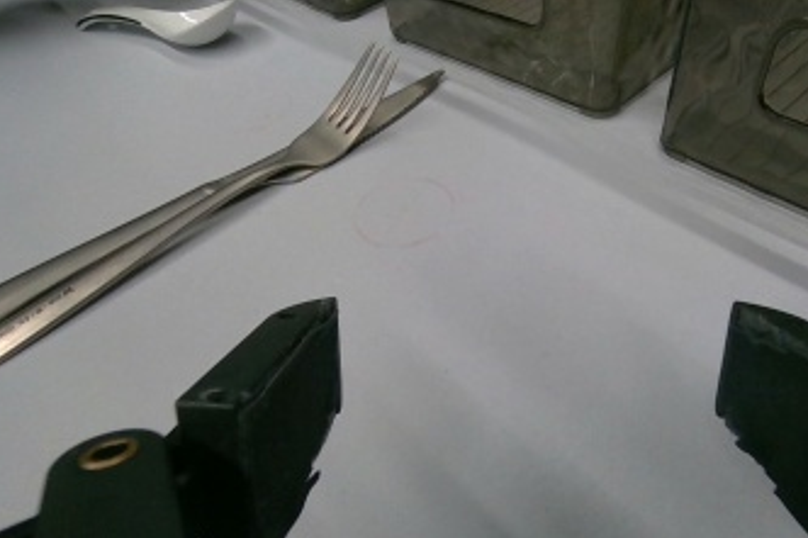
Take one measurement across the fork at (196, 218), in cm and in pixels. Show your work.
Physical size ≈ 18.3 cm
Endpoints: (16, 351), (393, 75)
Apparent size = sqrt((393 - 16)^2 + (351 - 75)^2) = 467 px
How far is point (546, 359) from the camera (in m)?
0.155
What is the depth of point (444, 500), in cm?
13.2
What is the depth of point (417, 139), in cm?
23.4
